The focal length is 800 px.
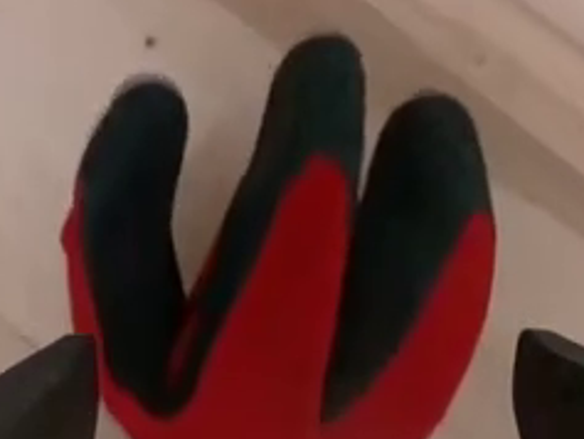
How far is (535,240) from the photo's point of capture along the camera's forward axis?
23.2 centimetres

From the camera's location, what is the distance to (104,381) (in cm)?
16.5

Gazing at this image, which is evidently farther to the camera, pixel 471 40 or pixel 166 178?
pixel 471 40

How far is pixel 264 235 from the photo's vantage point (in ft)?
0.514

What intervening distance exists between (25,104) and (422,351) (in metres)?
0.136

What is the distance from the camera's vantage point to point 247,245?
0.519 feet

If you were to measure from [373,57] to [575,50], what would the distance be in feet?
0.183

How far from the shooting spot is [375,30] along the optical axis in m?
0.229

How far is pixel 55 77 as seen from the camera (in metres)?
0.230

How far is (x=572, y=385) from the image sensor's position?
93 mm

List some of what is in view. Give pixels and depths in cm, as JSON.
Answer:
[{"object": "glove", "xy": [301, 373], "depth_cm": 16.1}]

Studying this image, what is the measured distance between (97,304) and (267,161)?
4.4 centimetres

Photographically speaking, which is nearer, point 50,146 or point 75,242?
point 75,242

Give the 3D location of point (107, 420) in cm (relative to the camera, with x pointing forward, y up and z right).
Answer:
(23.5, -6.0, -5.5)

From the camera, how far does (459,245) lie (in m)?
0.172

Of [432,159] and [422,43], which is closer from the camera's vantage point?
[432,159]

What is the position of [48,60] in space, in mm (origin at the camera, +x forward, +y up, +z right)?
(230, 47, -72)
